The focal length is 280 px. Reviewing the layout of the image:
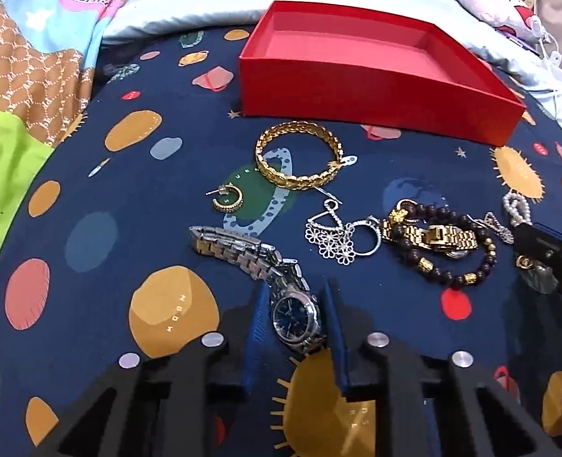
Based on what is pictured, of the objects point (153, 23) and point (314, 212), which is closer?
point (314, 212)

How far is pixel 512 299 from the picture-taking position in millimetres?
123

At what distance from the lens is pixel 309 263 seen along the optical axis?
0.14 m

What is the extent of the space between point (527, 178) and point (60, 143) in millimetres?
436

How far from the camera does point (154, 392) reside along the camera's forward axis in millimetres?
65

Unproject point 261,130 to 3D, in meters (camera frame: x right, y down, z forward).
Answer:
(-0.015, -0.070, 0.194)

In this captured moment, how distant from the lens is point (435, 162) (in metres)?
0.18

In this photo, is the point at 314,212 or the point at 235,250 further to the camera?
the point at 314,212

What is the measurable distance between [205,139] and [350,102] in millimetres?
108

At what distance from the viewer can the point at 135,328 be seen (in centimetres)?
11.6

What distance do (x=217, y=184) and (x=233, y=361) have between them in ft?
0.38

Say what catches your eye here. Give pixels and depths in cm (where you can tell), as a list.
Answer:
- silver watch (295, 315): 10.9 cm
- empty red box (368, 68): 15.8 cm
- steel band (231, 247)
- gold hoop earring (229, 200)
- gold watch (436, 239): 13.5 cm
- gold bangle (297, 161)

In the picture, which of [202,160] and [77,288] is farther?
[202,160]

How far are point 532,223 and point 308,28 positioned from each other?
0.36 metres

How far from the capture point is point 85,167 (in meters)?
0.18

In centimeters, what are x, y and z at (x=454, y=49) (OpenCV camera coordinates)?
(21.7, -22.3, 25.0)

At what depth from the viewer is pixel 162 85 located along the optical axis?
0.24m

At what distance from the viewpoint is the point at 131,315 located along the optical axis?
120mm
